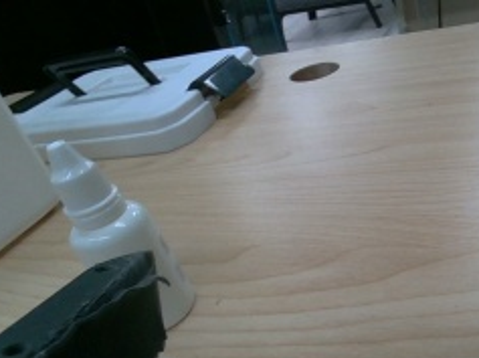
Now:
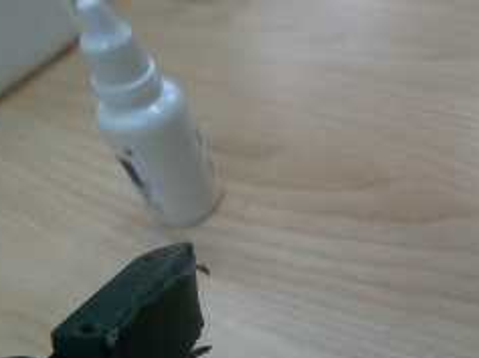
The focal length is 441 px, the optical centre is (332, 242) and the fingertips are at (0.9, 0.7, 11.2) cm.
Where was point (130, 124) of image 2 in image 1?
[98, 240]
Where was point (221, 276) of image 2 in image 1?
out of view
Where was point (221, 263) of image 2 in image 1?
out of view
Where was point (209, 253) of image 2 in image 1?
[186, 351]
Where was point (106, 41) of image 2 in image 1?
[70, 172]
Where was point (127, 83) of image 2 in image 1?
[93, 205]
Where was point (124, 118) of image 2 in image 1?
[92, 235]
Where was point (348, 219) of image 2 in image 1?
[313, 293]
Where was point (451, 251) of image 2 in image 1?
[412, 298]
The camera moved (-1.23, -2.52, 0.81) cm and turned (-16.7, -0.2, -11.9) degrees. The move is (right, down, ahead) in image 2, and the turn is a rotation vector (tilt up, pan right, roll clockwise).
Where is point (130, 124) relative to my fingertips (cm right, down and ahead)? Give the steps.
Match in image 1: (98, 240)
Lens distortion: small
Without the rotation = (98, 240) rotated by (16.7, 0.2, 11.9) degrees = (105, 56)
Disparity in y = 56 - 124 = -68 px
Pixels from centre = 56 - 242 = -186 px
Depth = (focal length · move down - pixels from centre · move ahead) / disparity = (441 · (-2.52) - (-186) · 0.81) / (-68) = (-1111.32 - (-150.66)) / (-68) = -960.66 / (-68) = 14.1 cm
Right of the camera = (x - centre x) · depth / focal length = (130 - 332) · 14.1 / 441 = -6.5 cm
Down from the camera = (y - centre y) · depth / focal length = (124 - 242) · 14.1 / 441 = -3.8 cm
Offset = (right, down, depth) - fingertips = (-6.5, -3.8, 14.1) - (0.9, 0.7, 11.2) = (-7.4, -4.5, 2.9) cm
Between the fingers? no
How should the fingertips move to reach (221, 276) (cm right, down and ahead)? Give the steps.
Match in image 1: out of view, so can't triangulate
Depth by eye ≈ 16.3 cm
Right of the camera = (x - centre x) · depth / focal length = (221 - 332) · 16.3 / 441 = -4.1 cm
Down from the camera = (y - centre y) · depth / focal length = (276 - 242) · 16.3 / 441 = 1.3 cm
Offset = (right, down, depth) - fingertips = (-4.1, 1.3, 16.3) - (0.9, 0.7, 11.2) = (-5.0, 0.6, 5.1) cm
Between the fingers? no
